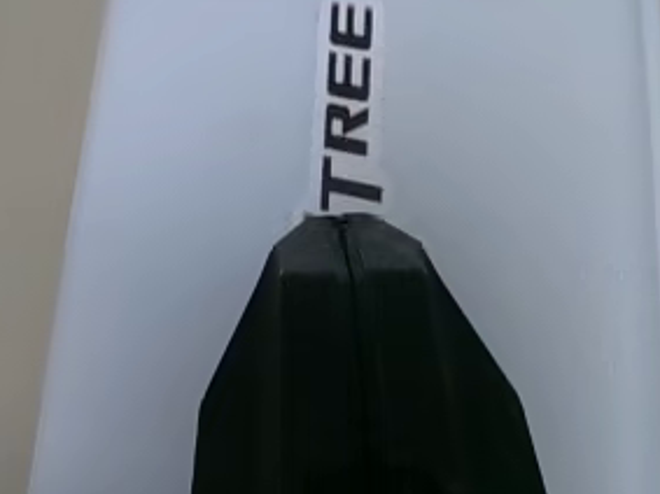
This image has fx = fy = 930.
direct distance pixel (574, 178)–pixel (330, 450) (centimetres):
7
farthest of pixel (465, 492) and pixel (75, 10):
pixel (75, 10)
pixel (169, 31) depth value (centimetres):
15
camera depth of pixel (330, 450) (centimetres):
8
